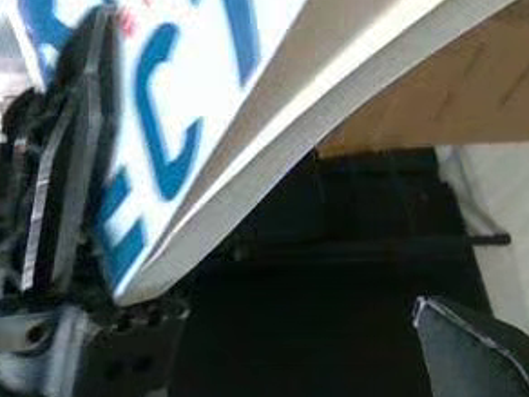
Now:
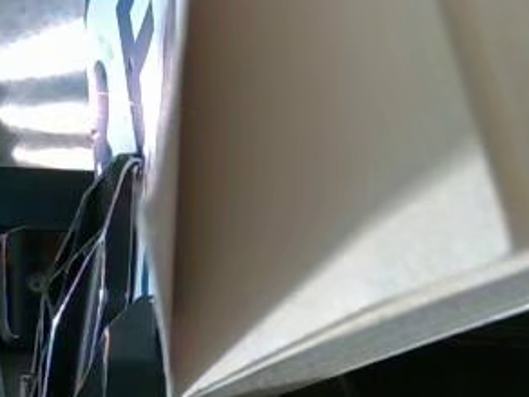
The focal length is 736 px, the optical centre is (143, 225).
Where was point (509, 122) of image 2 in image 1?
moved
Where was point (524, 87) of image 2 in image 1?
moved
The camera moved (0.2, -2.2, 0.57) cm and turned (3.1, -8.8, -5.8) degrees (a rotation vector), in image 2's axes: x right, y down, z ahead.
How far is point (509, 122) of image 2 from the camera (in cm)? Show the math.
Match in image 1: it moved, so can't triangulate
Estimated depth ≈ 5.1 cm
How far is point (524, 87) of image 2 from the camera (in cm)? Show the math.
Match in image 1: it moved, so can't triangulate
Estimated depth ≈ 5.3 cm
